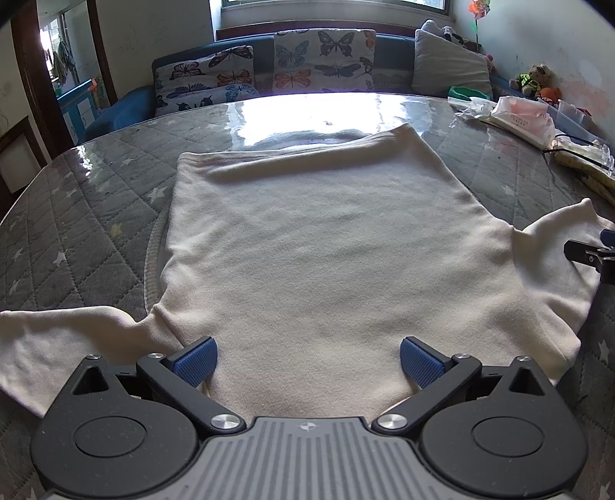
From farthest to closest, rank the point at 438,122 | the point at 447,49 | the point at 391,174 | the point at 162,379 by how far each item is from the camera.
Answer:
the point at 447,49, the point at 438,122, the point at 391,174, the point at 162,379

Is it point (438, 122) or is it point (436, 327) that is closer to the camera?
point (436, 327)

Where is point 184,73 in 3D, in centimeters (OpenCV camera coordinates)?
(-72.9, -114.3, 125.6)

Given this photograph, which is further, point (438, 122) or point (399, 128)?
point (438, 122)

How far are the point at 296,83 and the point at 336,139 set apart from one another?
141.1 centimetres

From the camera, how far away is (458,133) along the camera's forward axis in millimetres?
355

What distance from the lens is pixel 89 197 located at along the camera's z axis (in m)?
0.282

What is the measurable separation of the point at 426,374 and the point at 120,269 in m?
0.233

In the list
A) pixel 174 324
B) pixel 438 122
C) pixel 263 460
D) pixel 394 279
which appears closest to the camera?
pixel 263 460

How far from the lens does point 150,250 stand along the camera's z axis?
0.707ft

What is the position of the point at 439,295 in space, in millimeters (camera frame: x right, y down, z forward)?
(87, 17, 178)

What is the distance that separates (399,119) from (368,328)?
35.0 centimetres

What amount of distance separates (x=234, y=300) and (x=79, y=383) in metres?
0.120

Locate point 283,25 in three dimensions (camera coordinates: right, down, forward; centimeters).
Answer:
(-18.0, -171.1, 144.9)

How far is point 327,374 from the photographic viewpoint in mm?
148

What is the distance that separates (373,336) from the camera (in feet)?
0.533

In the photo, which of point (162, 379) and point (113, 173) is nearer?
point (162, 379)

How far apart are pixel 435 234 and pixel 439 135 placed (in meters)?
0.221

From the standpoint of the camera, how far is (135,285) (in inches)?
7.60

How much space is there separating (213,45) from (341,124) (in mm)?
1594

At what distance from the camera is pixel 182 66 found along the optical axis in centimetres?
124.0

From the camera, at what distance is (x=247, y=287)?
189 millimetres

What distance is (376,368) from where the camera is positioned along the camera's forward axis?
149 mm
